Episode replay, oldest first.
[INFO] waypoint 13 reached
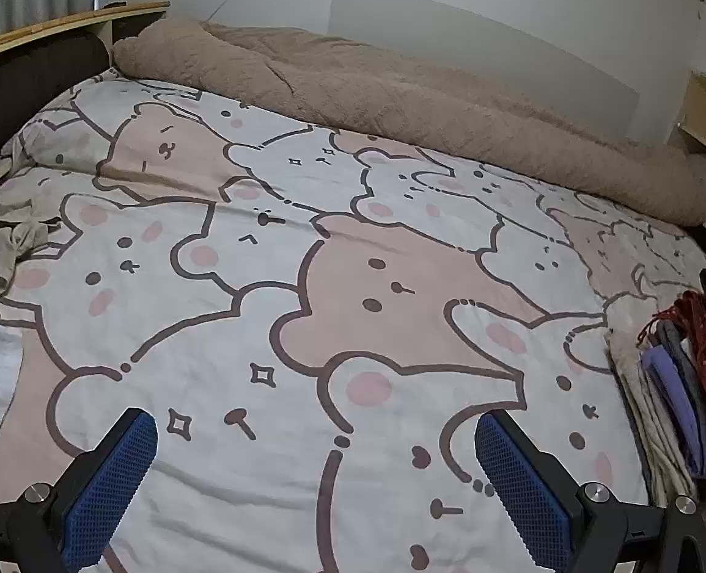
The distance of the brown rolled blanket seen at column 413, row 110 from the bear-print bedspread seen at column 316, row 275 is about 0.61 meters.
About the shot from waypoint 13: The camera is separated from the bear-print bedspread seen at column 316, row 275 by 0.49 meters.
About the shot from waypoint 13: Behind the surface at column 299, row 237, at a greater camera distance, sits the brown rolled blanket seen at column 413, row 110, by 0.33 meters.
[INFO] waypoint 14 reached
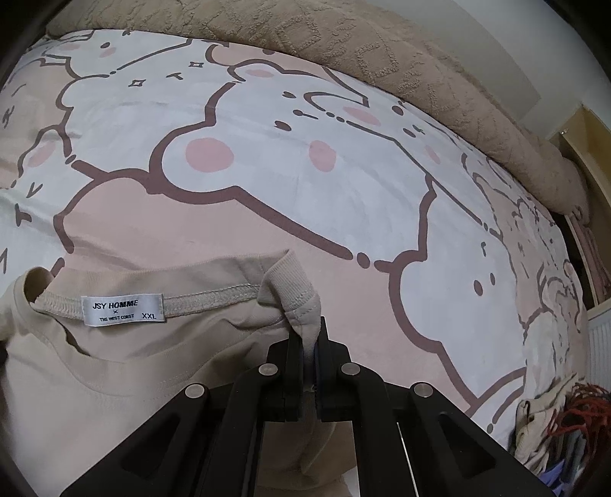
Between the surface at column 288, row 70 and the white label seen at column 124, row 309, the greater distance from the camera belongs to the surface at column 288, row 70.
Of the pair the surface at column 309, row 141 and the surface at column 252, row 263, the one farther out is the surface at column 309, row 141.
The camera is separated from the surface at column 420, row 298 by 0.17 meters.
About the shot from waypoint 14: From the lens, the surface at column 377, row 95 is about 0.36 meters away.
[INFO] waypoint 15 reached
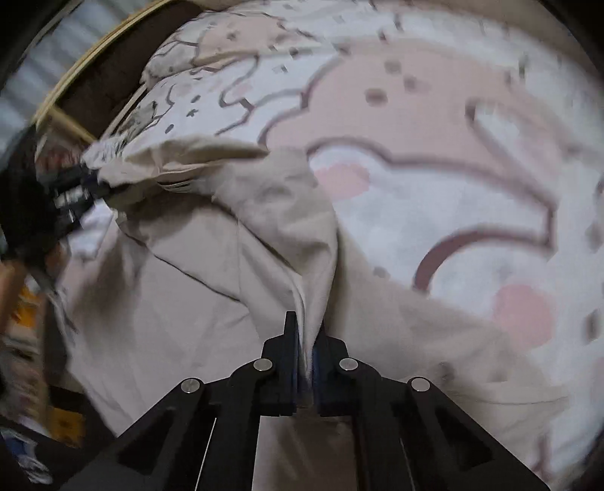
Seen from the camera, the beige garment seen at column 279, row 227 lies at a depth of 0.14 meters.
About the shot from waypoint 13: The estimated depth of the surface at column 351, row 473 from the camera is 0.30 meters.
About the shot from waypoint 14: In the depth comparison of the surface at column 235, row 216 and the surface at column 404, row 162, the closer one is the surface at column 235, row 216.
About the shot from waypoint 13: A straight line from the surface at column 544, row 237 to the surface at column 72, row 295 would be 0.81 meters long.
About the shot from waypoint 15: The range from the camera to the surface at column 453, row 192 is 0.14 meters.
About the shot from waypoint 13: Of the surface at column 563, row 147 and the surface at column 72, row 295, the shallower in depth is the surface at column 72, row 295.
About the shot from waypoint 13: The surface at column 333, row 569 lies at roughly 0.23 meters from the camera.
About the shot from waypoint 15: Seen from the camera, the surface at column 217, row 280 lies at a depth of 0.17 meters.
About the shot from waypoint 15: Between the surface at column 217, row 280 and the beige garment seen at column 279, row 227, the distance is 0.07 meters.
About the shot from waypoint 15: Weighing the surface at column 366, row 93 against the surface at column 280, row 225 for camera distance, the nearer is the surface at column 280, row 225.
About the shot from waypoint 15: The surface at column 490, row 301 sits 0.11 meters from the camera.
